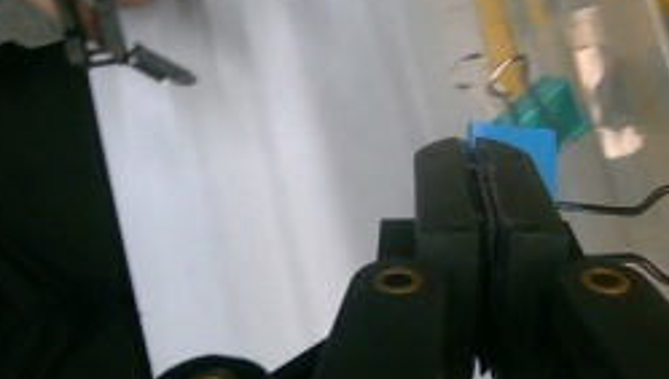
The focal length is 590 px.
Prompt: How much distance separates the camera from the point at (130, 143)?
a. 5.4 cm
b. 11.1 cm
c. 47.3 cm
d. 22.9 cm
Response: c

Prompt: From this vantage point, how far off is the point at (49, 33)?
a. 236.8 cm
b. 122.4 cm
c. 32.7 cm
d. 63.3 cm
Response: b

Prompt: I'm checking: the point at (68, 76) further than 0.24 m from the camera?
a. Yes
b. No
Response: a

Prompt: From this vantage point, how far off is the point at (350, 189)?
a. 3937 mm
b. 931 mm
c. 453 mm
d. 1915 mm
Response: c

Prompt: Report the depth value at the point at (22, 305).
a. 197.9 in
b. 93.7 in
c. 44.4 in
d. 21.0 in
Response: d

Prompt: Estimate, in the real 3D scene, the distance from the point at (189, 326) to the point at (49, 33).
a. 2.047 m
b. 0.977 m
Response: b

